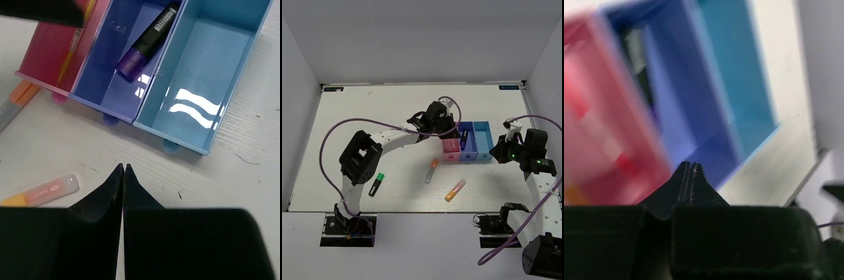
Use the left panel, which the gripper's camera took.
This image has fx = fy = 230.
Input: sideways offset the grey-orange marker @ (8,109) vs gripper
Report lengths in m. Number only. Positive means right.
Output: -0.175
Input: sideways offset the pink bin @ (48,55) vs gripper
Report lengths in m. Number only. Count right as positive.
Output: -0.101
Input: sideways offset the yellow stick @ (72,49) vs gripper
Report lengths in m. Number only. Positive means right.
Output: -0.079
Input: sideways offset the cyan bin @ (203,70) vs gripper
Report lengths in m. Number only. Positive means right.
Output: 0.090
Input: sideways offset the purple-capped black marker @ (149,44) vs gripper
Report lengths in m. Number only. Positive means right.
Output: 0.024
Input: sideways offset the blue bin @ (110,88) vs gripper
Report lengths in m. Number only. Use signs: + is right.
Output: -0.025
